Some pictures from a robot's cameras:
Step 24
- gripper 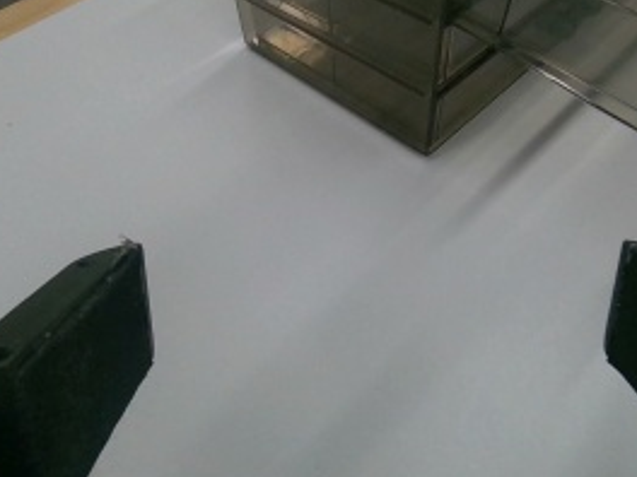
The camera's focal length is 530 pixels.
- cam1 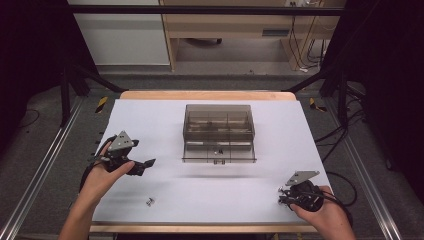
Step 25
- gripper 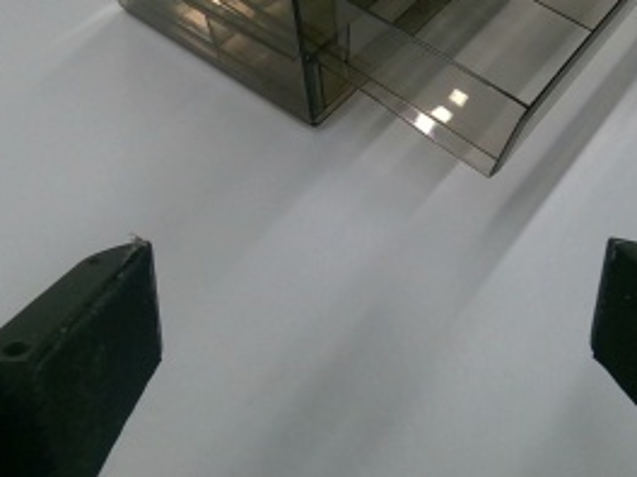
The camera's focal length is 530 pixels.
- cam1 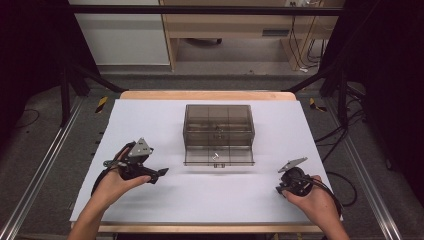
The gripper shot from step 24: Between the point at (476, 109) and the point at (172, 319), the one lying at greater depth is the point at (476, 109).
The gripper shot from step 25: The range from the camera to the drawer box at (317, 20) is 18 cm.
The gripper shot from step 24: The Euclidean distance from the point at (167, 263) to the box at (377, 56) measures 13 cm.
